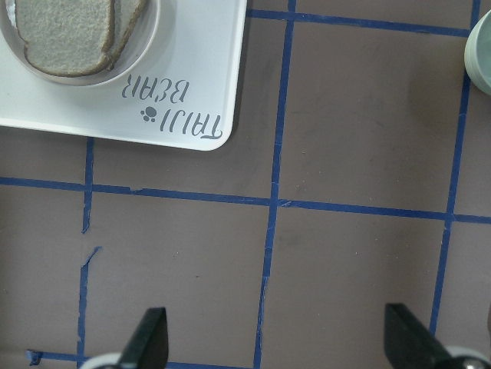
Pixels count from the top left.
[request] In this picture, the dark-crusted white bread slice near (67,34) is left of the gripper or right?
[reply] left
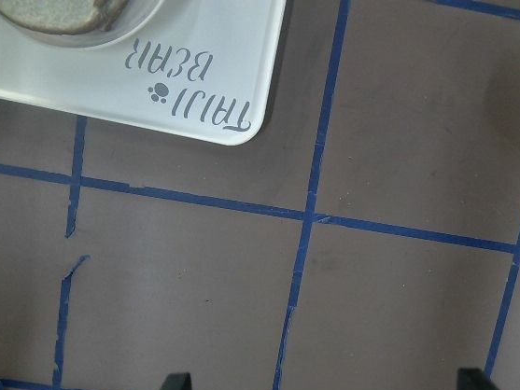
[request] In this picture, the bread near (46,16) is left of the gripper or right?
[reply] left
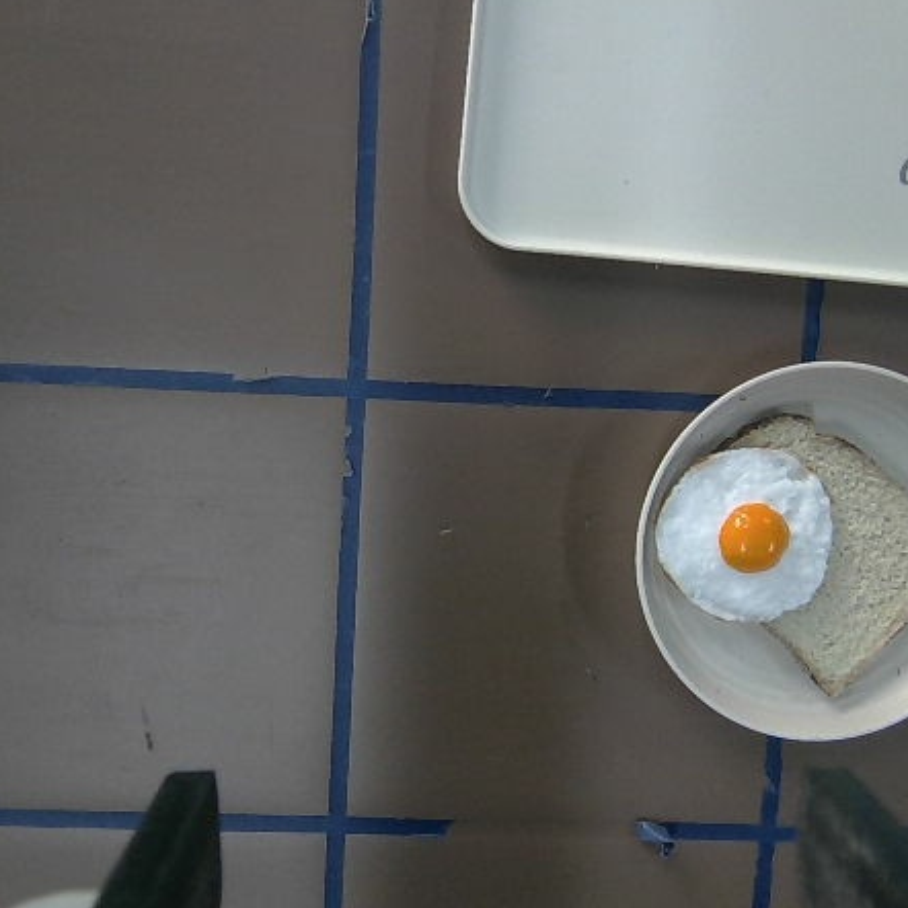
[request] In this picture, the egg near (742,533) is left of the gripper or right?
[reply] right
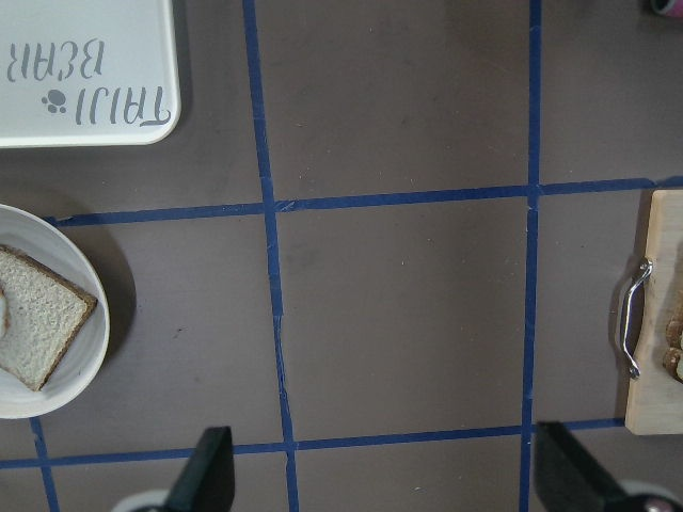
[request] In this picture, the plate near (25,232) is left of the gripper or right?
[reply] left
